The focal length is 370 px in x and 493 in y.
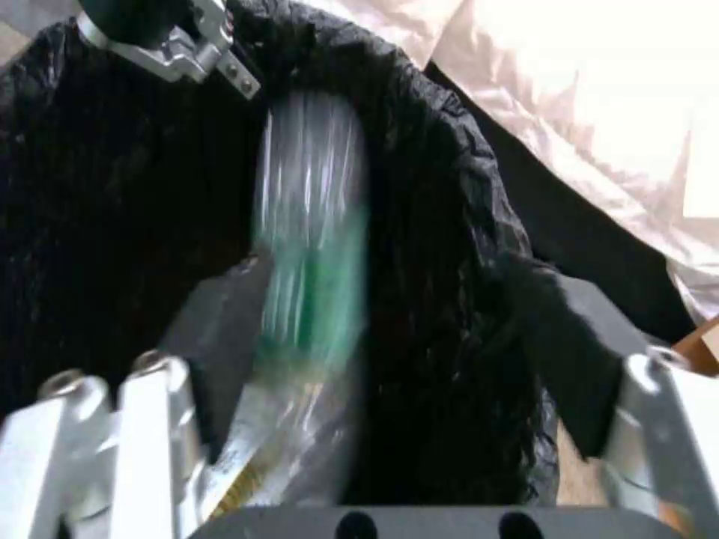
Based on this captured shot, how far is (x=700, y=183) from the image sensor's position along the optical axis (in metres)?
0.523

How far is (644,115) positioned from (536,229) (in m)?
0.191

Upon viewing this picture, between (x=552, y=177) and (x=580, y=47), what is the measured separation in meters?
0.163

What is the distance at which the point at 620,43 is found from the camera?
1.551ft

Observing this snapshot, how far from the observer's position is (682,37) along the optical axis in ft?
1.588

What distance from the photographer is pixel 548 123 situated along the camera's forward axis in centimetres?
52.4

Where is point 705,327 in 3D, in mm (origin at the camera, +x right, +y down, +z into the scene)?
(681, 85, 716)

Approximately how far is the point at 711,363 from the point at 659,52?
51.9 cm

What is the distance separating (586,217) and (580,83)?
21.1 cm

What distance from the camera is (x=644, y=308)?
77.4 centimetres

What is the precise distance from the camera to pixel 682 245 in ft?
1.996

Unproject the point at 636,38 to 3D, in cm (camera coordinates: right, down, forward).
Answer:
(36.2, -22.8, 47.4)

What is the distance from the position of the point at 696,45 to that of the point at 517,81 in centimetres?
24.4

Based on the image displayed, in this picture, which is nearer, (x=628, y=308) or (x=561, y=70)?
(x=561, y=70)

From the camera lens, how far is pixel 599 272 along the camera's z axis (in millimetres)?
706

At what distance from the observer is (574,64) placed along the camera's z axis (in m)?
0.476

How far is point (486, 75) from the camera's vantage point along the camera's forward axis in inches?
19.05

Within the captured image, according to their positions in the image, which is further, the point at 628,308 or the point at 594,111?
the point at 628,308

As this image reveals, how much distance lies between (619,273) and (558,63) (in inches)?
15.86

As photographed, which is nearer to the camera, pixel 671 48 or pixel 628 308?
pixel 671 48

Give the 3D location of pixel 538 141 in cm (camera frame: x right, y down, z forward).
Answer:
(27.0, -14.7, 54.7)
